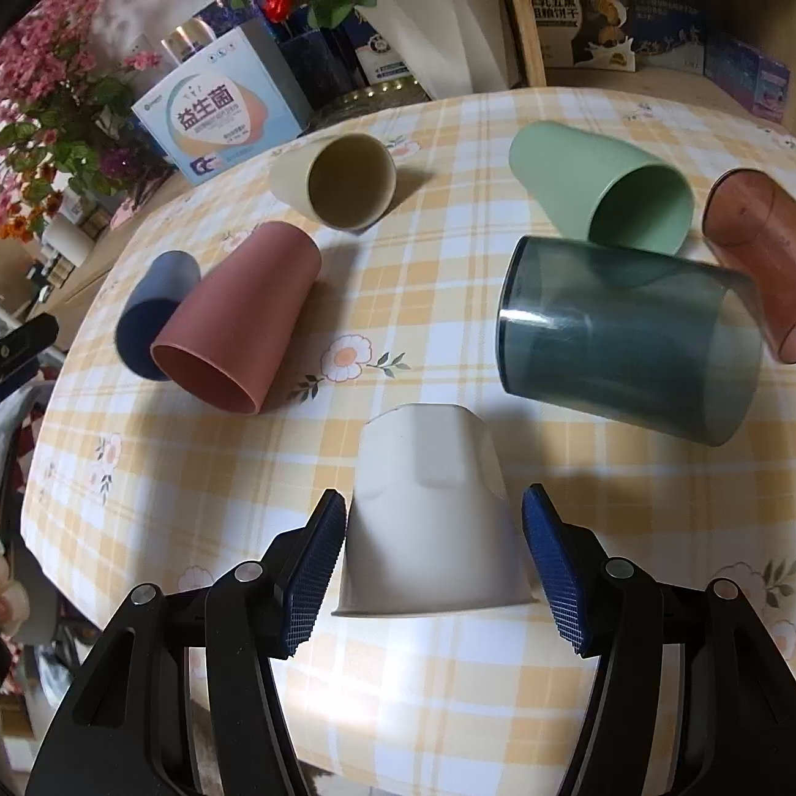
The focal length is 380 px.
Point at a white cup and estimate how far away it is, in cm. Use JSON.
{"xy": [431, 542], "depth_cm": 8.8}
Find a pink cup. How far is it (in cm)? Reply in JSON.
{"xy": [220, 346], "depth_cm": 15.3}
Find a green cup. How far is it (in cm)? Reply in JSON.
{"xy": [601, 189], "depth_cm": 12.7}
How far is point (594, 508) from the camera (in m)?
0.139
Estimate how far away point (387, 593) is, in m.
0.085
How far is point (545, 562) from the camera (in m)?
0.088
